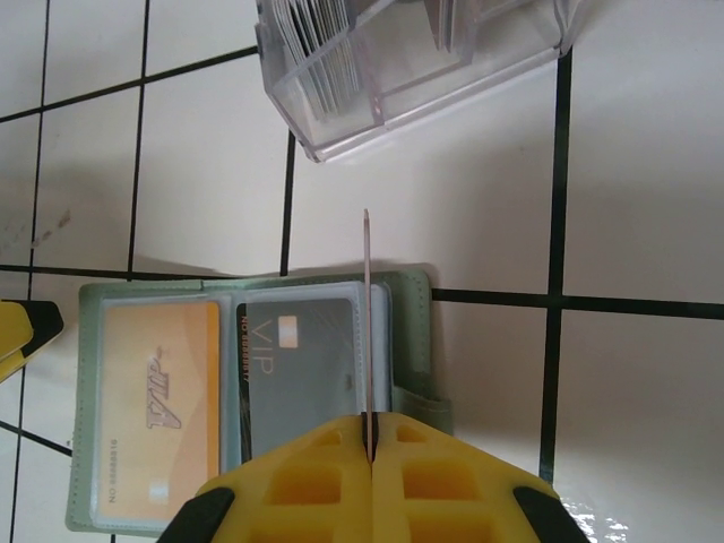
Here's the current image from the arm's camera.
* **the tan card size along longest axis (centimetres):** 8.7
